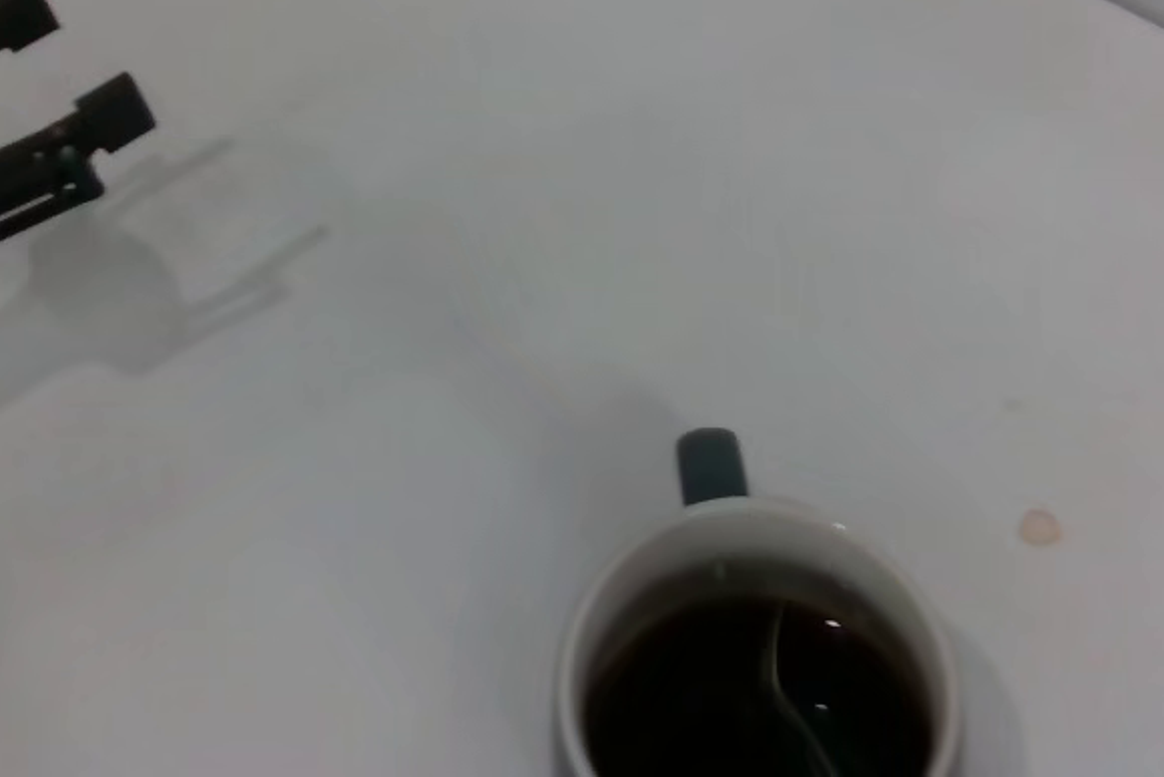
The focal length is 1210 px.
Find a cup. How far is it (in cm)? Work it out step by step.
Pixel: (625, 659)
Edges: (583, 602), (920, 602)
Span in pixels = 920 - 583 = 337 px
Physical span ≈ 8.0 cm
Distance from the camera = focal length * physical span / span in pixels = 1210 * 8.0 / 337 = 28.7 cm
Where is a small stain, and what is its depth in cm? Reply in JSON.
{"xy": [1036, 525], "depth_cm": 34.6}
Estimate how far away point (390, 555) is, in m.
0.358
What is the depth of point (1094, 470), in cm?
35.5
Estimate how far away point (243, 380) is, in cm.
40.3
